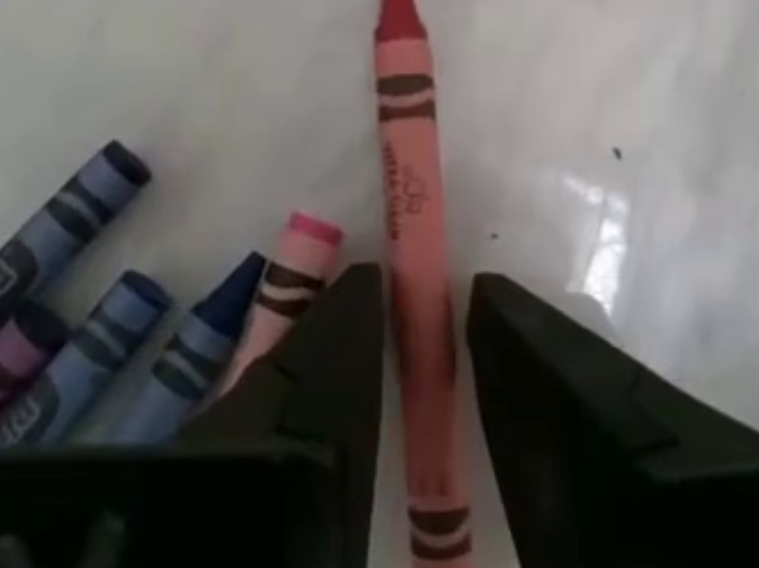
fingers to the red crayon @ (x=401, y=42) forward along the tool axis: 0.009 metres
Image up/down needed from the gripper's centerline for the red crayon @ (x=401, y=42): up
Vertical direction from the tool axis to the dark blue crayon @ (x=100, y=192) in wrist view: up
